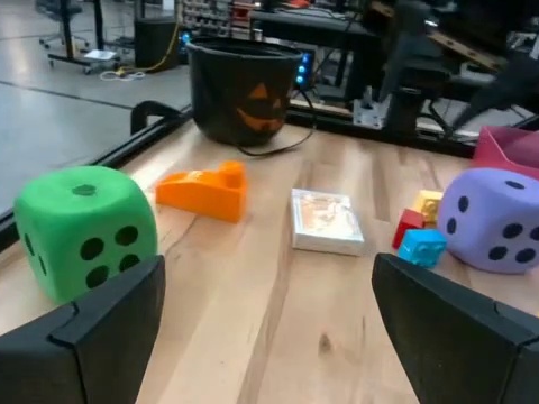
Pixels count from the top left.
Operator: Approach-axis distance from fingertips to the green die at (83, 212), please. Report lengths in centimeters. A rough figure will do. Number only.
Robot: 12
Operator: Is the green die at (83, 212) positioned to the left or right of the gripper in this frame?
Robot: left
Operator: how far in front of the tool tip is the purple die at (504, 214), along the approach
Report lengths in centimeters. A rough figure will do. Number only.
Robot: 20
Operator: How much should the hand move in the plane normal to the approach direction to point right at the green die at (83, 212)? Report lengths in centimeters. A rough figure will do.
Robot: left 11 and down 3
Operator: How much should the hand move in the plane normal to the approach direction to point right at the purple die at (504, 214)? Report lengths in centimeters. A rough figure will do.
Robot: right 22 and down 6
